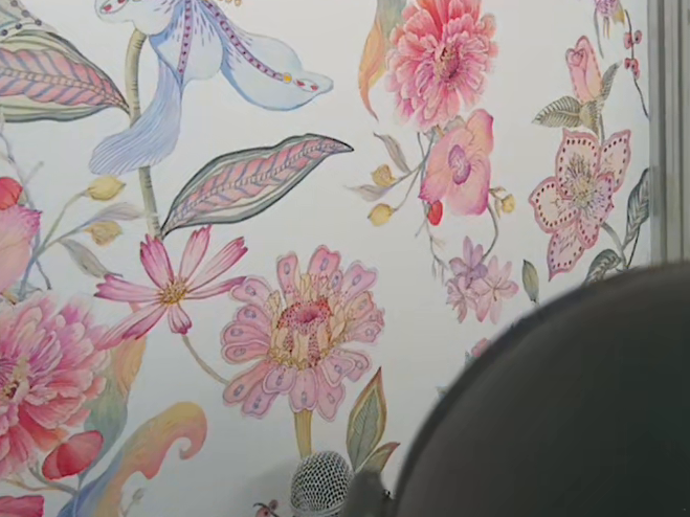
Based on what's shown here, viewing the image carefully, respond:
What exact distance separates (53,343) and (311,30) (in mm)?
278

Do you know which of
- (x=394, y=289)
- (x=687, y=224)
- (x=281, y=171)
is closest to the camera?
(x=281, y=171)

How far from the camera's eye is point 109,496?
1.834 feet

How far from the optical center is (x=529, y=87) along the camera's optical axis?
68.5cm

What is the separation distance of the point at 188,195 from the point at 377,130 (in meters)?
0.17

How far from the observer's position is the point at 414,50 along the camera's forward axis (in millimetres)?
601

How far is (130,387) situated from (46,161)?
0.17m

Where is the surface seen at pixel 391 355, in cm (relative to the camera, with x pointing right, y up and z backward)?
(4.5, -7.7, -66.9)

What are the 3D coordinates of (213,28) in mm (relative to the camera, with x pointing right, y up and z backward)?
(-96, 159, -505)

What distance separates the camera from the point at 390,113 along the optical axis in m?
0.60

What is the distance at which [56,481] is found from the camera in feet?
1.76

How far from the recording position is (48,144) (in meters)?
0.47

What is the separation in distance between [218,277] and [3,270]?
146 mm

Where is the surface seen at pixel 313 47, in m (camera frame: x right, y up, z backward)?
(-0.025, 0.160, -0.551)

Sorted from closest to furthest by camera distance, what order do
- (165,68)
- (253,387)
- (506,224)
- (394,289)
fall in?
(165,68) < (253,387) < (394,289) < (506,224)

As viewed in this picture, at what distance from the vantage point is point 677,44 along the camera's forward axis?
753 mm

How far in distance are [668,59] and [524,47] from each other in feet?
0.72

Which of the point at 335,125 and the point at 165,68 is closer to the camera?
the point at 165,68

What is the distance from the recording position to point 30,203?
1.563ft

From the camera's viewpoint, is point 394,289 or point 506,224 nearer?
point 394,289

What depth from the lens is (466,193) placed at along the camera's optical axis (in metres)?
0.67

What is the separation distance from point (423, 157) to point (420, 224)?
5.9 centimetres

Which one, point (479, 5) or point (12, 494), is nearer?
point (12, 494)
